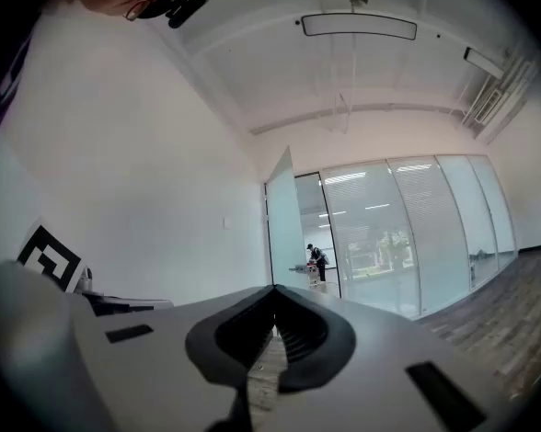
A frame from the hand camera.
The z-distance from the camera to the surface at (254, 105) is 1.85 m.
The straight-line distance between the surface at (380, 220) and the surface at (233, 172) is 1.93 m.
Along the camera's viewing axis, the surface at (233, 172) is 1.42 m out.
From where the picture was taken, the surface at (245, 160) is about 1.74 m away.
